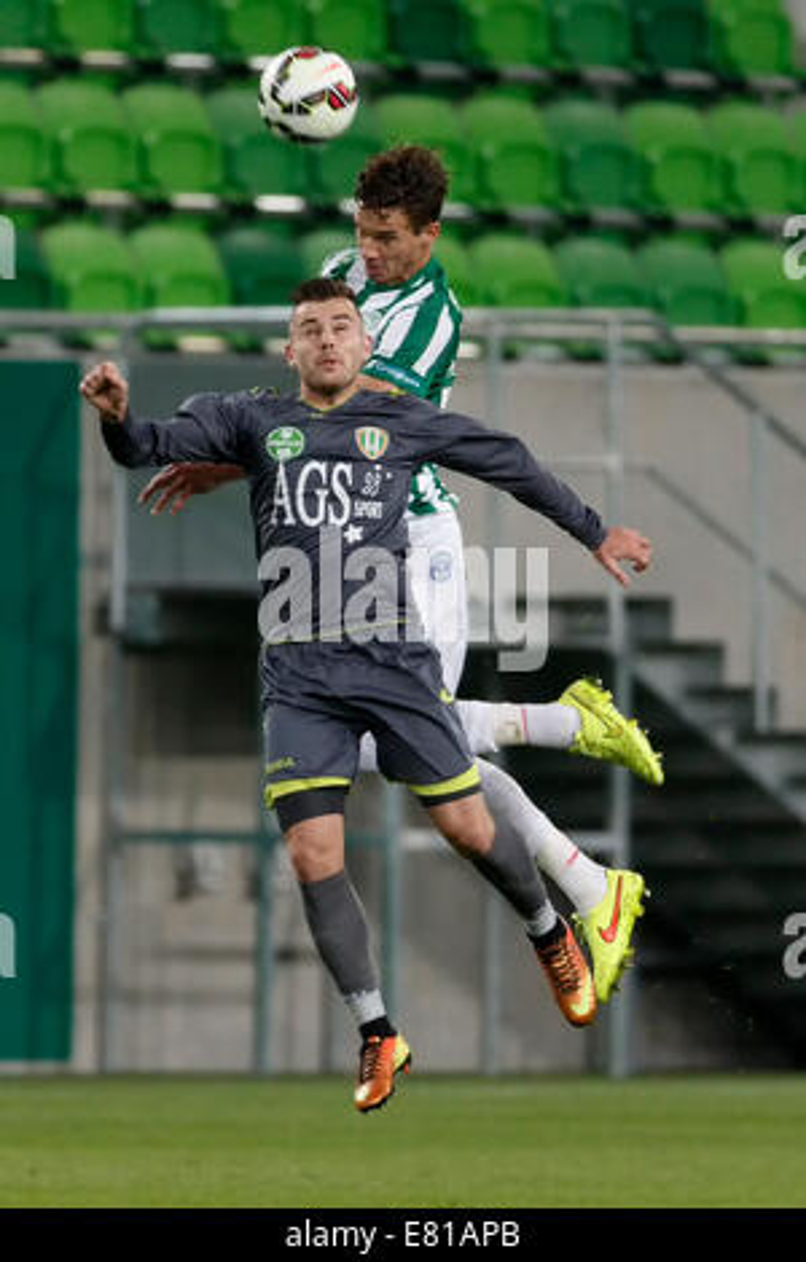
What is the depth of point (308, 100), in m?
8.453
